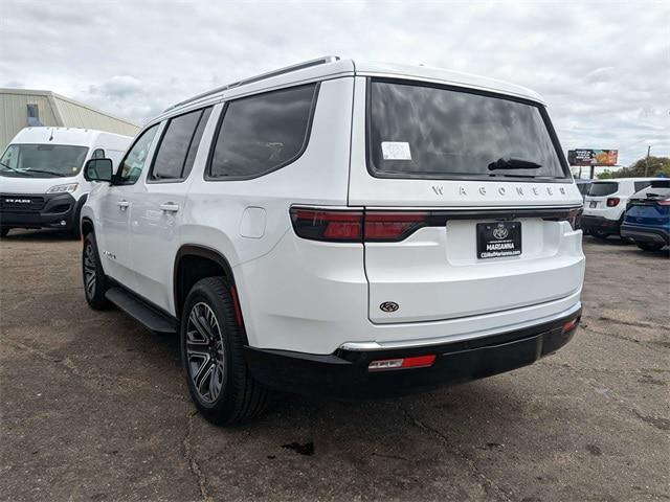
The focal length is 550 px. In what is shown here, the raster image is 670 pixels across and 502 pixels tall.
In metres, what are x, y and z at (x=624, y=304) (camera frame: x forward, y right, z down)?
(6.54, 3.47, 0.65)

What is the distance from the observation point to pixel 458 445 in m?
3.01

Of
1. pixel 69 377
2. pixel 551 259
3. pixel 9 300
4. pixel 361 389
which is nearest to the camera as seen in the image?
pixel 361 389

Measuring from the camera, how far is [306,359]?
244 cm

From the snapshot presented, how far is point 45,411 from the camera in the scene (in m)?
3.32

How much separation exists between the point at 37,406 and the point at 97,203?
2.41 meters

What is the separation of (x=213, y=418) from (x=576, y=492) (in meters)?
1.91

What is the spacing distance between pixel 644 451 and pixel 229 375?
2.29 m

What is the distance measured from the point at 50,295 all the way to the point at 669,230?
1038 cm

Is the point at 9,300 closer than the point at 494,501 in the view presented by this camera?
No

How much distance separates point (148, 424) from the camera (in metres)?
3.17

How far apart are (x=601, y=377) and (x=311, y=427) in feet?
7.65

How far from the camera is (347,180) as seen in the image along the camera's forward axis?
232 cm

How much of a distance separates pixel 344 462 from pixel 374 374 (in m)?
0.71

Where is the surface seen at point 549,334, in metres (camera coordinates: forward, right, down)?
(2.90, 1.14, 0.44)

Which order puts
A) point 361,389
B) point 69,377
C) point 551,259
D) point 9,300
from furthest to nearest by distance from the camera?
point 9,300 → point 69,377 → point 551,259 → point 361,389

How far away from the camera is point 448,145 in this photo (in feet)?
8.71

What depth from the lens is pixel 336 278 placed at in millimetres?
2311

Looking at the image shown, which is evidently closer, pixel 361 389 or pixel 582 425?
pixel 361 389

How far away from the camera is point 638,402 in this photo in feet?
12.0

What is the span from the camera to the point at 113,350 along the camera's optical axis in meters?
4.43

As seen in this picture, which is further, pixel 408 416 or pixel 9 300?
pixel 9 300

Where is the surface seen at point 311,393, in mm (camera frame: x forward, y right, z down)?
(2480, -107, 650)
